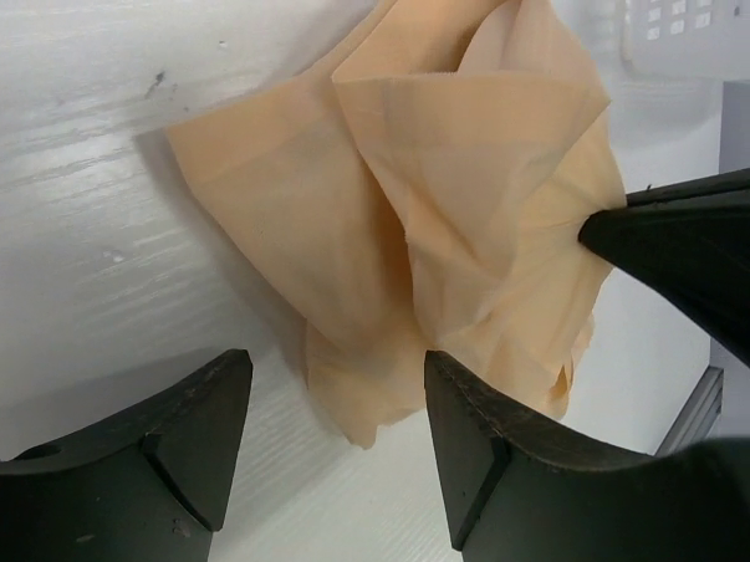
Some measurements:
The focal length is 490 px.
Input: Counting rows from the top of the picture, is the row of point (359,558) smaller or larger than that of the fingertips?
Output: larger
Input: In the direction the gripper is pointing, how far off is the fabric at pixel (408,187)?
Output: 2.4 cm
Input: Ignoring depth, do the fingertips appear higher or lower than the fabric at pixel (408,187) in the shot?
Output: lower
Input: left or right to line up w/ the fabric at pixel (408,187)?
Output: right
